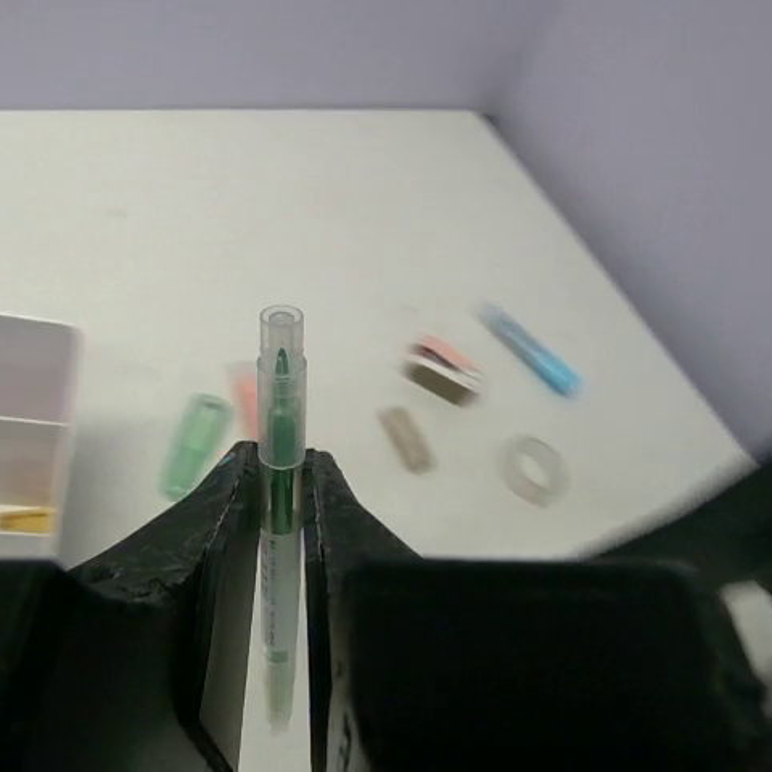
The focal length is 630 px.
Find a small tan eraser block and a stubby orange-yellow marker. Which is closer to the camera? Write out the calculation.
Small tan eraser block: at (404, 439), depth: about 50.3 cm
Stubby orange-yellow marker: at (23, 518), depth: about 38.1 cm
Depths: 38.1 < 50.3
Answer: stubby orange-yellow marker
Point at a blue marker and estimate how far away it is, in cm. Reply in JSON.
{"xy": [531, 353], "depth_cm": 59.8}
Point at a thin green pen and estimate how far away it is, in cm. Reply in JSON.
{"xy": [279, 367], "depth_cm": 12.3}
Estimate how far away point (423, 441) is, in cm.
51.5
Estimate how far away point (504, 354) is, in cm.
60.5
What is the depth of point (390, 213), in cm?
67.3
